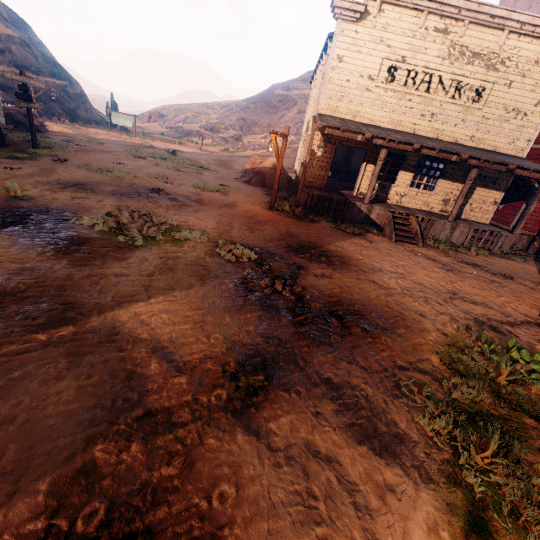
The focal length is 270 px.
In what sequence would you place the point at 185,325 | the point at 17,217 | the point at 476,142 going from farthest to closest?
the point at 476,142, the point at 17,217, the point at 185,325

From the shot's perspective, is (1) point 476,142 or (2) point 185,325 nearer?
(2) point 185,325

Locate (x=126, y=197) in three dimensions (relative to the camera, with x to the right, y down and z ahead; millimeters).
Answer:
(-5095, -2585, 9562)

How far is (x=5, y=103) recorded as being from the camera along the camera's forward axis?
71.7 feet

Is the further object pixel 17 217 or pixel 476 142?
pixel 476 142

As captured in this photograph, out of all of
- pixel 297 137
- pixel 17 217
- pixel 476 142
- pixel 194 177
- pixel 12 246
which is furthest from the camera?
pixel 297 137

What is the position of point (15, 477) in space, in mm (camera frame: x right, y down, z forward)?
(-2030, 1659, 2154)

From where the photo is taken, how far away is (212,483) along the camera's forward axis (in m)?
2.38

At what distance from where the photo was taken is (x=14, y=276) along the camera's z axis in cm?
430

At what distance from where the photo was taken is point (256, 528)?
216 centimetres

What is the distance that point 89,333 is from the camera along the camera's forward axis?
3648mm

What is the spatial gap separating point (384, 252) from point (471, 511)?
7.82m

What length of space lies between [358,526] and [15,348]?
4099 millimetres

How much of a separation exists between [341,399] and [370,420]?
40cm

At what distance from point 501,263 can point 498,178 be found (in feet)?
16.2

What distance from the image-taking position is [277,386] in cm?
346

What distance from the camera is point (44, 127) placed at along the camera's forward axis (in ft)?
63.5

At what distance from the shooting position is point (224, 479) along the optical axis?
95.1 inches

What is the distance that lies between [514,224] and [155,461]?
18.7 m

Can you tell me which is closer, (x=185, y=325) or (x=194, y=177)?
(x=185, y=325)

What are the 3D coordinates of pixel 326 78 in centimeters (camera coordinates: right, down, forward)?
(250, -843, 1185)

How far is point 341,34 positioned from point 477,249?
11117 mm

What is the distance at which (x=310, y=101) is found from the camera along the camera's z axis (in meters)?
19.1
